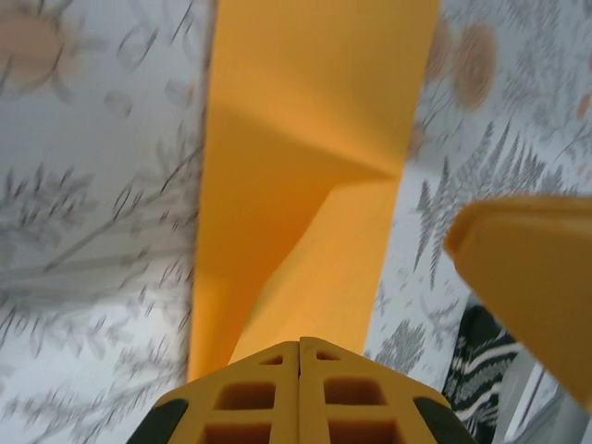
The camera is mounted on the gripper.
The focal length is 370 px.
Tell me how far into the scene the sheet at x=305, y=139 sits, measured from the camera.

12.6 centimetres, roughly.

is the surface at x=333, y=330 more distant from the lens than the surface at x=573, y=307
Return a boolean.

True

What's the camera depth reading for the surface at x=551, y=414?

Roughly 57.5 centimetres.

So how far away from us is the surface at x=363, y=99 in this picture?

About 13.8 centimetres from the camera.

